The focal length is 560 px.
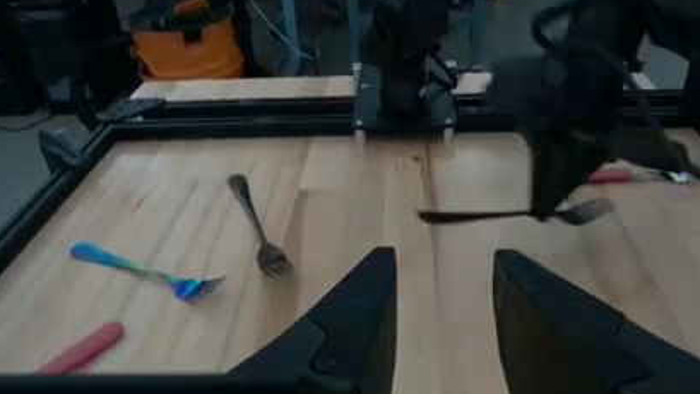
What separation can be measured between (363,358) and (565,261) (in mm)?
451

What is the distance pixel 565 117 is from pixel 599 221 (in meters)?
0.172

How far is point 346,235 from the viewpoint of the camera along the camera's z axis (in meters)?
0.529

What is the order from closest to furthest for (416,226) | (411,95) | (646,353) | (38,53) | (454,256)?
(646,353)
(454,256)
(416,226)
(411,95)
(38,53)

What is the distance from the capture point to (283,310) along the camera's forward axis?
0.457 metres

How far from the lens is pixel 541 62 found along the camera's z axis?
1.280ft

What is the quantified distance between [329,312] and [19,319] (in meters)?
0.486

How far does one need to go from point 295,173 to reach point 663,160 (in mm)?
383

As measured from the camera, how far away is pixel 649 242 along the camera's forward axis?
48.3 centimetres

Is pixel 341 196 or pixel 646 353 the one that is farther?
pixel 341 196

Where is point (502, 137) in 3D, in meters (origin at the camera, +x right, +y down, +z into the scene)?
(0.185, -0.072, 0.656)

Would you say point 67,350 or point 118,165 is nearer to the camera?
point 67,350

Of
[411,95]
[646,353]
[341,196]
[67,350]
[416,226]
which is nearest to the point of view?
[646,353]

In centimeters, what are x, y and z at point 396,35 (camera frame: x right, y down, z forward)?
(5.2, -17.9, 60.5)

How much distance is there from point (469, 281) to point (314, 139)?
30.1 centimetres

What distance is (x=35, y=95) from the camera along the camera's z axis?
9.366ft

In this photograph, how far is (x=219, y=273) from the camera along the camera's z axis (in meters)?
0.502

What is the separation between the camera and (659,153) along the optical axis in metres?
0.358

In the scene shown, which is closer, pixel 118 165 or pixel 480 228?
pixel 480 228

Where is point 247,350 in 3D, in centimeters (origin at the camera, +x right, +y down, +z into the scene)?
(-7.6, 11.4, 42.7)

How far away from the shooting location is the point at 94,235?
1.849 feet

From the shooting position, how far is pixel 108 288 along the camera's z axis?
49.8 cm

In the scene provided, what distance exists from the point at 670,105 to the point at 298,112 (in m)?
0.478
